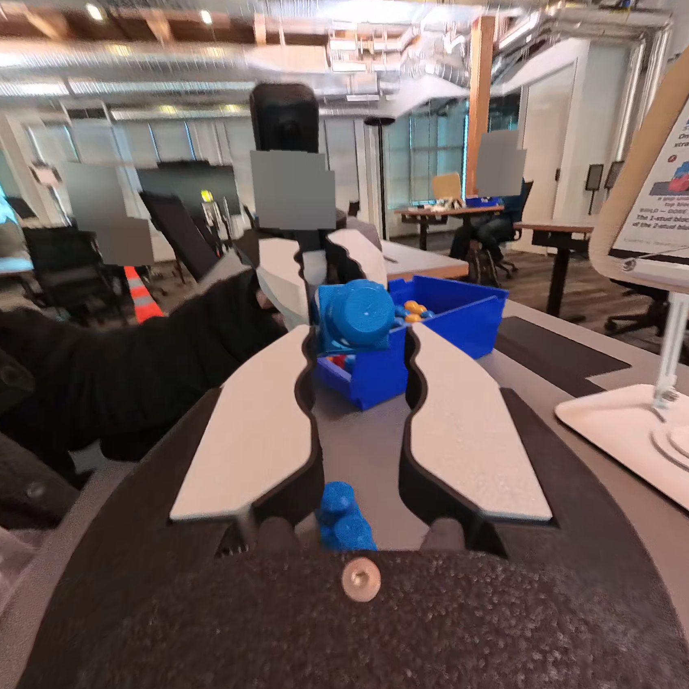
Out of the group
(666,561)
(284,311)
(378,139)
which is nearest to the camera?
(284,311)

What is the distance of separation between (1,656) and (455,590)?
322 millimetres

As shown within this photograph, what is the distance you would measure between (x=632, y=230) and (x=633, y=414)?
0.198 metres

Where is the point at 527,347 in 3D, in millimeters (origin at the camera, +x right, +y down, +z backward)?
(307, 6, -532)

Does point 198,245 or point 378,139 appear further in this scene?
point 378,139

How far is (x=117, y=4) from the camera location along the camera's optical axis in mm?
2793

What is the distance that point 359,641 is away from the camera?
0.140ft

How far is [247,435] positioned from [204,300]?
11.89 inches

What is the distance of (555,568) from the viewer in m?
0.052

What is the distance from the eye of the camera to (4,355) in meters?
0.293

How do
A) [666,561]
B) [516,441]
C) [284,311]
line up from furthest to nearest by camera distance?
[666,561]
[284,311]
[516,441]

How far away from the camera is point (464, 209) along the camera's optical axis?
3.189 metres

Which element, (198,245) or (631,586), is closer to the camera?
(631,586)

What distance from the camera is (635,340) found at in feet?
6.695

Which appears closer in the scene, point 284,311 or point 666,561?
point 284,311

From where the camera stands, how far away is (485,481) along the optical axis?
0.066 metres

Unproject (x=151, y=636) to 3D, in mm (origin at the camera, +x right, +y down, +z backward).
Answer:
(-26, 39, -45)

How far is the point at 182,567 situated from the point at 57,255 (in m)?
3.762

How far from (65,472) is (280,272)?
0.341m

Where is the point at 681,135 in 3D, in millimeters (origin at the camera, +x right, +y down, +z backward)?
(313, -194, -290)

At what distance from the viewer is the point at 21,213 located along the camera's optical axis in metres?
3.819

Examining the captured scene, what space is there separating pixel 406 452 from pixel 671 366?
42.7 centimetres

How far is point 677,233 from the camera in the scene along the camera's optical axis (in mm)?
280
